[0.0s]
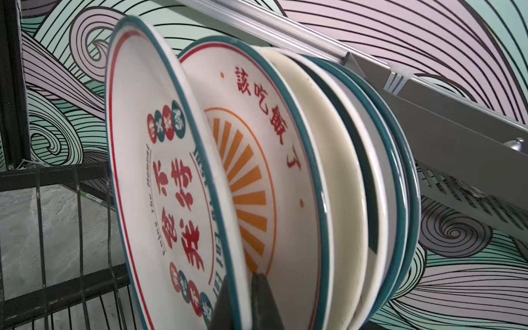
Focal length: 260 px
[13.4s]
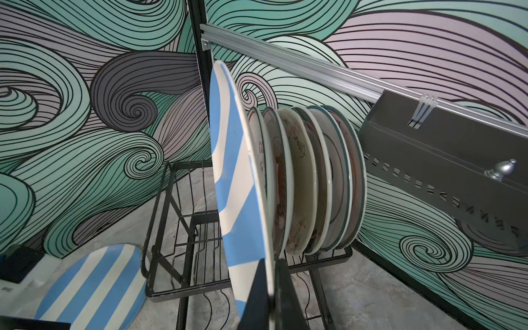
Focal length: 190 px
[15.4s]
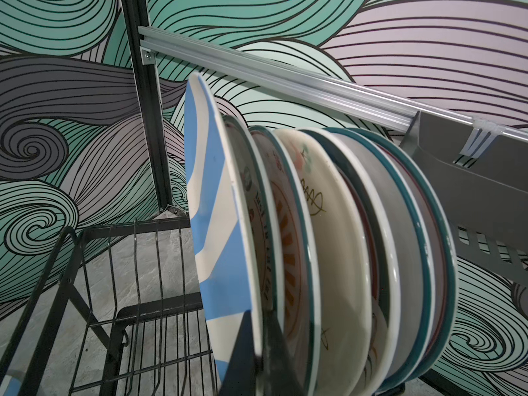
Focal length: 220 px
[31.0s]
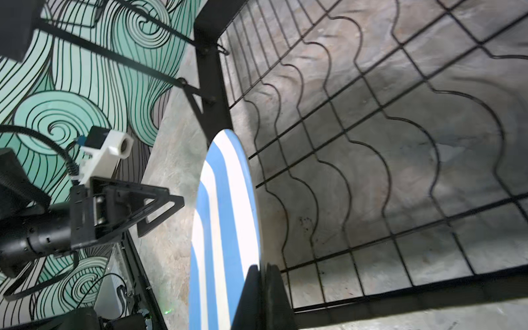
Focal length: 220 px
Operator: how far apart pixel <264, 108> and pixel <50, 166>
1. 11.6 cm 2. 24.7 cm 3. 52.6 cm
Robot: 3
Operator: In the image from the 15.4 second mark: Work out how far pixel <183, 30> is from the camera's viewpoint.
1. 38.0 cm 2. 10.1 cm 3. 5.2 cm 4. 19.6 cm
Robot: 1
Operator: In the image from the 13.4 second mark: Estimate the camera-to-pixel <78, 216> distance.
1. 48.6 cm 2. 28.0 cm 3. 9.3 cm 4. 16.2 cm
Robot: 1
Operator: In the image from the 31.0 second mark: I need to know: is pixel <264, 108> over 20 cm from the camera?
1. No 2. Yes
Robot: 2
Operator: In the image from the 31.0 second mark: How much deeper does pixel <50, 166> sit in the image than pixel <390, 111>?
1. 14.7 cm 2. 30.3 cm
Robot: 2
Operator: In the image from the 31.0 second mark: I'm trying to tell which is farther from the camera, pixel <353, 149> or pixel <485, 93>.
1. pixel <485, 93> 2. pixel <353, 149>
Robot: 2
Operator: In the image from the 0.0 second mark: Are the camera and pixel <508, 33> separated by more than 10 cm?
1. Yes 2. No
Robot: 1
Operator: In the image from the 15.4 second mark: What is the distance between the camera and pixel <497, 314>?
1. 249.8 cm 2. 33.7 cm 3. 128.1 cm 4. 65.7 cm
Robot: 2
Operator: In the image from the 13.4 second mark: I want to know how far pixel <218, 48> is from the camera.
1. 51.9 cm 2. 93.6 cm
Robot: 1
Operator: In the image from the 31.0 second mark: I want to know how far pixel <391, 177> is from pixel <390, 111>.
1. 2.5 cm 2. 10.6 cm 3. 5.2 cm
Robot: 3
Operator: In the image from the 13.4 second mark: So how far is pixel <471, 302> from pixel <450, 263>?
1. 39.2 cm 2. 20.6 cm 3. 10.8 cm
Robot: 3
